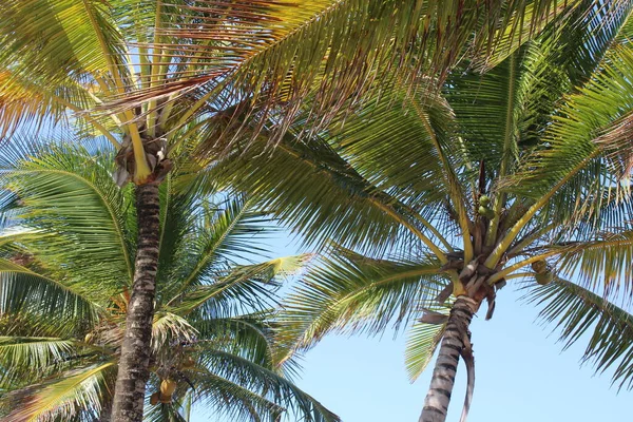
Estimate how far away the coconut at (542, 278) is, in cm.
881.2
